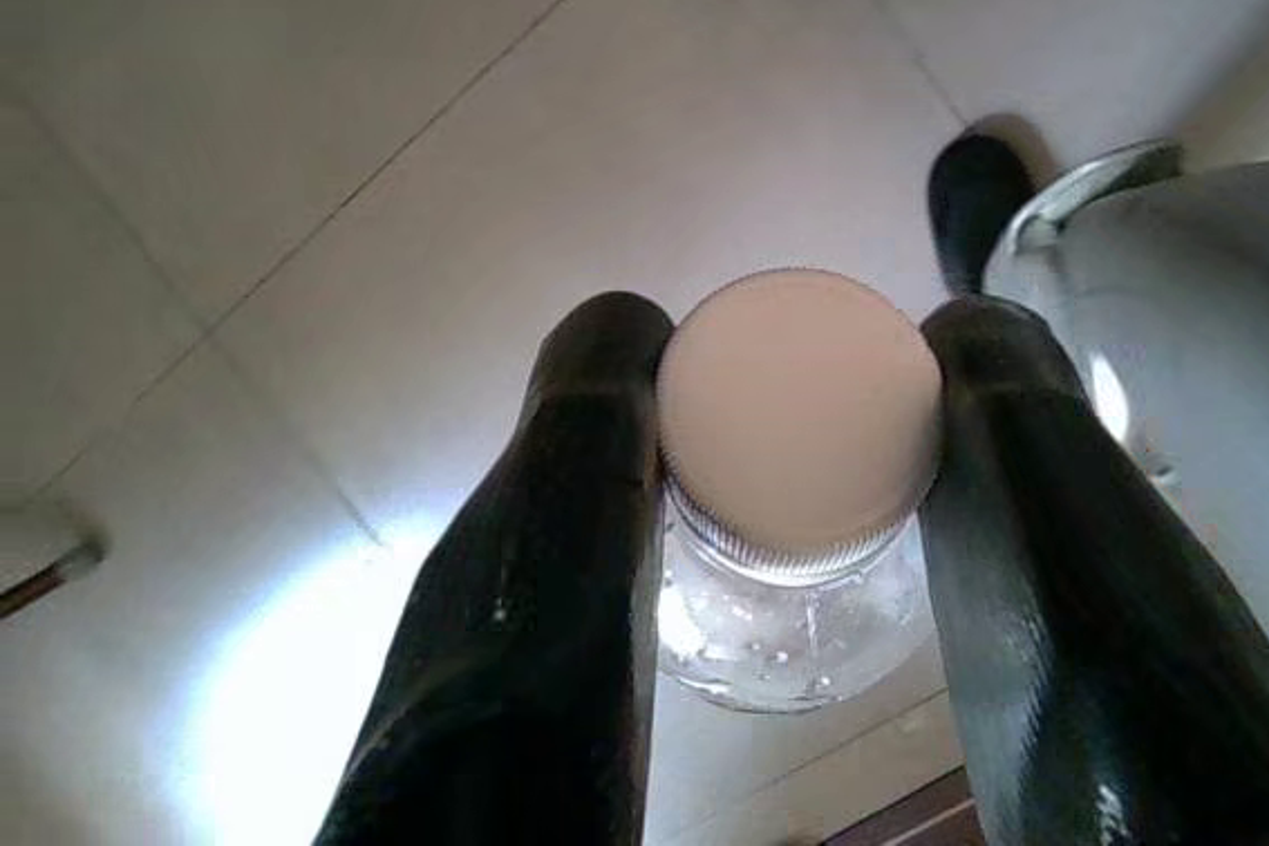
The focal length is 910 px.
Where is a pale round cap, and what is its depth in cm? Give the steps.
Location: (797, 386)
Opposite edges: (799, 271), (799, 569)
Size in pixels = 569 − 271 = 298 px
Actual size ≈ 2.8 cm
Distance = focal length × actual size / size in pixels = 910 × 2.8 / 298 = 8.6 cm
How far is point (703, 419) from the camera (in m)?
0.08
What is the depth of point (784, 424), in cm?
8.2
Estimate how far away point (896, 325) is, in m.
0.09
